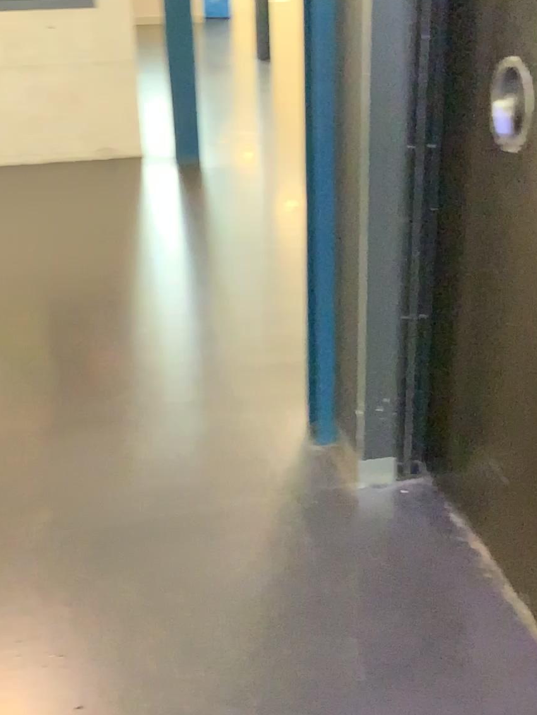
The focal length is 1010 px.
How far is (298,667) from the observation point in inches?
85.4

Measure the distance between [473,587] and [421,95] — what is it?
1.18m

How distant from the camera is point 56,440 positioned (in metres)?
3.05

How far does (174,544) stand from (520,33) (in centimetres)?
147

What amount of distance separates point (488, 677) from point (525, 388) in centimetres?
62

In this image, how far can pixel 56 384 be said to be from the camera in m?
3.37

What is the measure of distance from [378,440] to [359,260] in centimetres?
53

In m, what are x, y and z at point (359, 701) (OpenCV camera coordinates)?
(0.19, 0.71, 2.08)

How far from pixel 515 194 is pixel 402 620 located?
0.99 metres

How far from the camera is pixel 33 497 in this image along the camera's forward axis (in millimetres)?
2781

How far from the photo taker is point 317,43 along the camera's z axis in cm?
235

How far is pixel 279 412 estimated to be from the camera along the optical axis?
3.16 metres

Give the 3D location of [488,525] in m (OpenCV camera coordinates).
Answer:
(0.53, 0.41, 2.43)

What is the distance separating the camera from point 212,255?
4.37m

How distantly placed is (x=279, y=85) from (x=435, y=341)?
0.79 meters

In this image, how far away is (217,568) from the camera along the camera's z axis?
8.16ft

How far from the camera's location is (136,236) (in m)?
4.62

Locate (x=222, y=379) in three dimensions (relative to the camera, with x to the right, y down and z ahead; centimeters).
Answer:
(-15, 7, 338)
